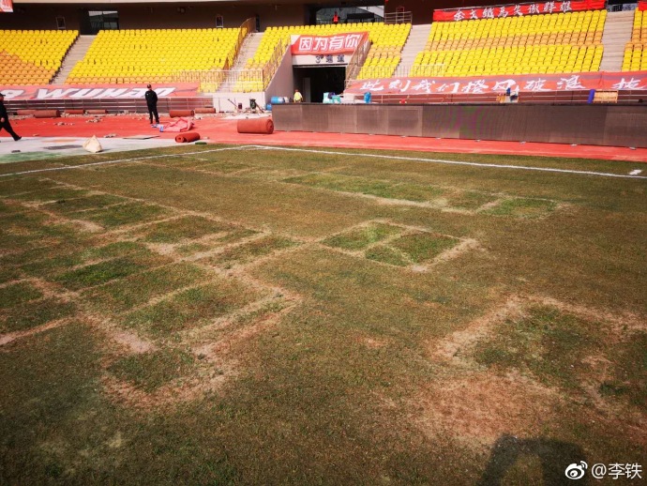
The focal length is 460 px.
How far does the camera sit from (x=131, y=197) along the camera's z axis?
28.8ft

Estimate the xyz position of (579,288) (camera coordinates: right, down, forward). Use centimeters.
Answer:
(259, 46, 468)

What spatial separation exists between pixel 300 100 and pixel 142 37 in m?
17.4

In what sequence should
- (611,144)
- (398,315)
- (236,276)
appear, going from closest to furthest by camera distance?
(398,315)
(236,276)
(611,144)

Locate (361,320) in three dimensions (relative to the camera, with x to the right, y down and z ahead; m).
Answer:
(0.34, 0.69, 4.14)

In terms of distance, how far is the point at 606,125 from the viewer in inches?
555

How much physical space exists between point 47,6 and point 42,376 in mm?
48886

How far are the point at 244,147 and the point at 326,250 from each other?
10.4 metres

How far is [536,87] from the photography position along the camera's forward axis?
23.2 m

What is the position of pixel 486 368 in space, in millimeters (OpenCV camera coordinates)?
(1210, 931, 3447)

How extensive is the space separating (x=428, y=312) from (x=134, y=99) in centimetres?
3374

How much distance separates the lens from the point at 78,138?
64.7ft

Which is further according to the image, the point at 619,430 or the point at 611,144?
the point at 611,144

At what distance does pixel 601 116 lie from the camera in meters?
14.1

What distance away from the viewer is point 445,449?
2713 millimetres

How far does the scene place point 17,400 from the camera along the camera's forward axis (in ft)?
10.5

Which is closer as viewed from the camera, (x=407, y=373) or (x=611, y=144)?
(x=407, y=373)

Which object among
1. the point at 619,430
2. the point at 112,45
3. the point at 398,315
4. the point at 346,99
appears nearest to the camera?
the point at 619,430

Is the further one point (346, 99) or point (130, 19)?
point (130, 19)

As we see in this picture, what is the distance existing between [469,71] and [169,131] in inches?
662

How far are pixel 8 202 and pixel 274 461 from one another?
8.49 meters

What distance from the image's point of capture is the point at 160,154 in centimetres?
1417

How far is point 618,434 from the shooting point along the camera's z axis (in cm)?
278
